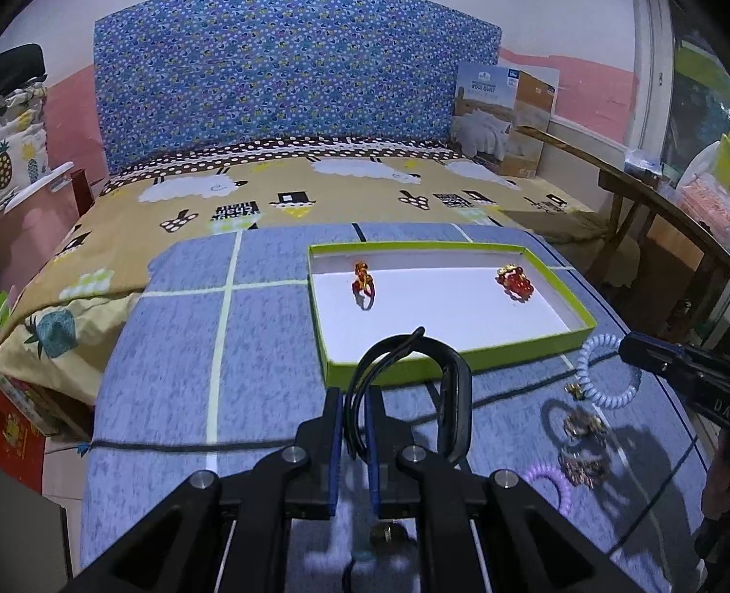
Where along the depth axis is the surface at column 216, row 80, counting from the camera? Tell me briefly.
Somewhere near 88.6cm.
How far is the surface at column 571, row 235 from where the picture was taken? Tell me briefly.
69.3cm from the camera.
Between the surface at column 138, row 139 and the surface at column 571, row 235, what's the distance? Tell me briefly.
163.7cm or so.
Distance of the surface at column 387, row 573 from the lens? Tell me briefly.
Somewhere near 10.7cm.
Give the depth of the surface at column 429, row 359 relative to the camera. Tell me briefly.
The surface at column 429, row 359 sits about 19.7cm away.
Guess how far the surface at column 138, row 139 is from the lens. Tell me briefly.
It's about 88.2cm away.
